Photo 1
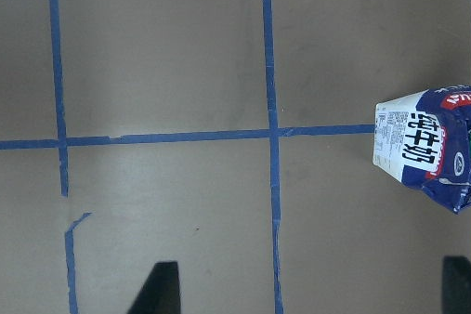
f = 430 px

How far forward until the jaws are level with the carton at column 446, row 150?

18.5 cm.

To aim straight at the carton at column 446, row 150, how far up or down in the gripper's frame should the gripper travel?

Up by 0.8 cm.

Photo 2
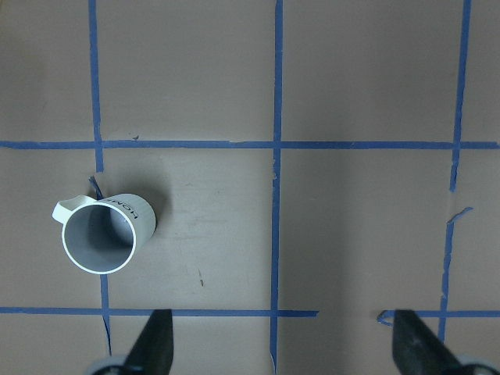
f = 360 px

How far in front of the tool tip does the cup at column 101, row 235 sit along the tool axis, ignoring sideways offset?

31.8 cm.

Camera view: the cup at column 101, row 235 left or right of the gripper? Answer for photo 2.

Left.

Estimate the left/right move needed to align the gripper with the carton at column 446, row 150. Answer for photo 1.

Right by 12.3 cm.

